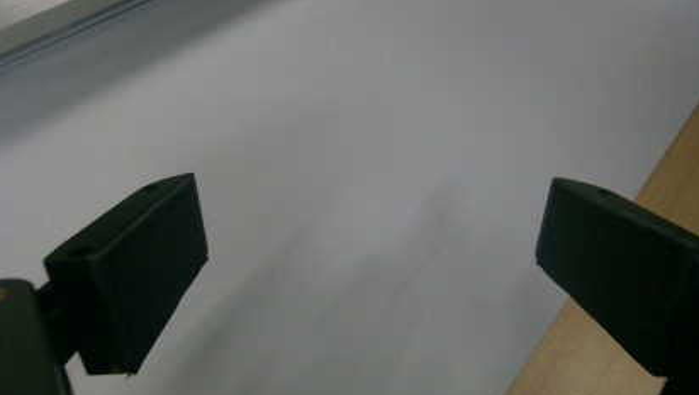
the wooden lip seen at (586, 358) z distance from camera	4.8 inches
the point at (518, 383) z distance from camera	4.6 inches
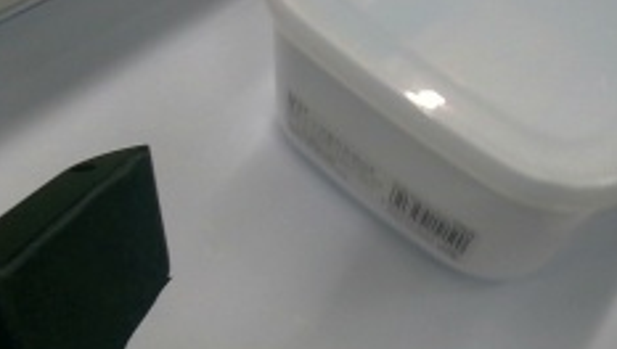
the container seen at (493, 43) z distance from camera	5.5 inches
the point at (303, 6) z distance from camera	5.6 inches
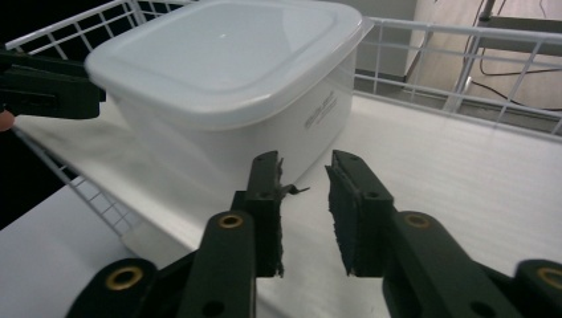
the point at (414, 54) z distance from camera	64.2 inches
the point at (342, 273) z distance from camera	4.7 inches
